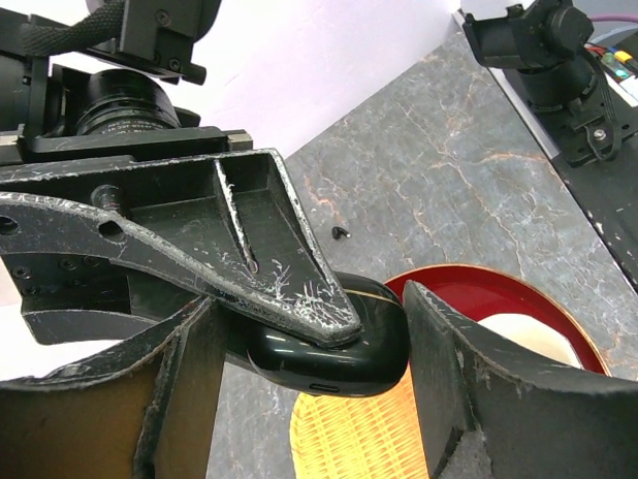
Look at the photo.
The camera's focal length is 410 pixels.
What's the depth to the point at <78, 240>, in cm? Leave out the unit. 12.8
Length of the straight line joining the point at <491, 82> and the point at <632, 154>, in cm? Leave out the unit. 22.2
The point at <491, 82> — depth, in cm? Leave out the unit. 53.6
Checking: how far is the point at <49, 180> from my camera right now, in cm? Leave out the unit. 13.0
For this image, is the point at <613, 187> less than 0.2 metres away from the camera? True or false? false
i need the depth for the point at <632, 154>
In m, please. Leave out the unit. 0.367
